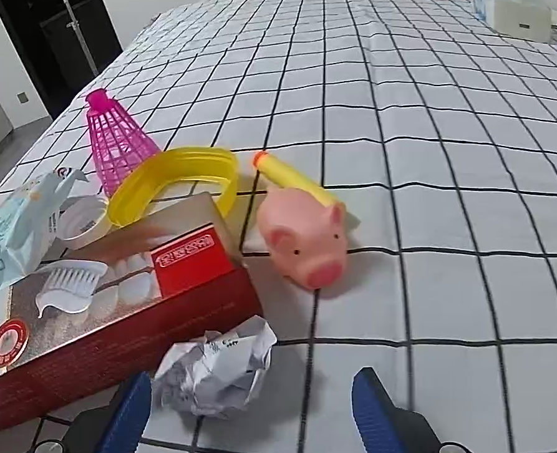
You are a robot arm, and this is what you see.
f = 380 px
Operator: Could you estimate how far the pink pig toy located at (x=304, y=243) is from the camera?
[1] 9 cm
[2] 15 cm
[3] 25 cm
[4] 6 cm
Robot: 2
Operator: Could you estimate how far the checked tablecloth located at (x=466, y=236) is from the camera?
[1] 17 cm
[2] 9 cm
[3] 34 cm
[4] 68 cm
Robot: 1
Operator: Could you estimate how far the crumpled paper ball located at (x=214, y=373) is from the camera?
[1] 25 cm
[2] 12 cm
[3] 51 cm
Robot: 2
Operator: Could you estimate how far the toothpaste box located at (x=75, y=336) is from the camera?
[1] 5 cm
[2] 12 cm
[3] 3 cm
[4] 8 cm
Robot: 2
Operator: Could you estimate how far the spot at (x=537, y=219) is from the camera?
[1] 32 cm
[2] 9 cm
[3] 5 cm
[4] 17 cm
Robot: 4
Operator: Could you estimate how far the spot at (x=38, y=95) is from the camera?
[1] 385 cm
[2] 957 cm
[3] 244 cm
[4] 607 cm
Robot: 3
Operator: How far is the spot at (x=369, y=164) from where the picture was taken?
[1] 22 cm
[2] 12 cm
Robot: 1
